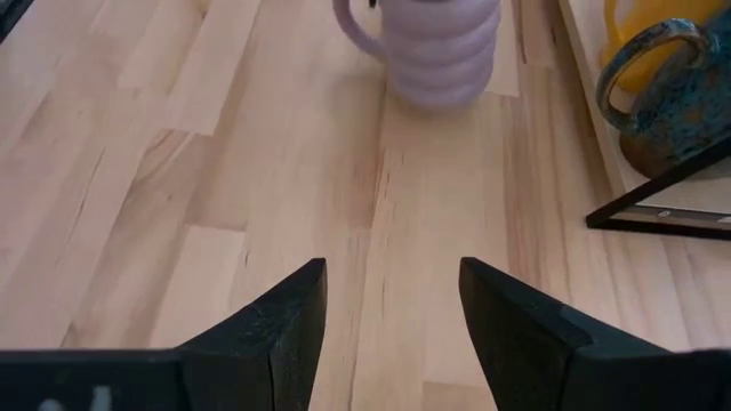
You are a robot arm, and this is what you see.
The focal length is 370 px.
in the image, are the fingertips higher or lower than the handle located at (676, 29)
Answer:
lower
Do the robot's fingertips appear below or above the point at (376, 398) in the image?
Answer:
above
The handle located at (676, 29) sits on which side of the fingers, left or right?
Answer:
right
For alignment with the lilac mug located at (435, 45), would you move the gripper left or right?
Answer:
right
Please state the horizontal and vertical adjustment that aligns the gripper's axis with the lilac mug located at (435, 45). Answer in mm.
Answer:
right by 39 mm, up by 71 mm
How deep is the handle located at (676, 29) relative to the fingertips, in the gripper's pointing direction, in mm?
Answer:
approx. 134 mm
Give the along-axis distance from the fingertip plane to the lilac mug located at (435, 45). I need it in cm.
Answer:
approx. 18.1 cm
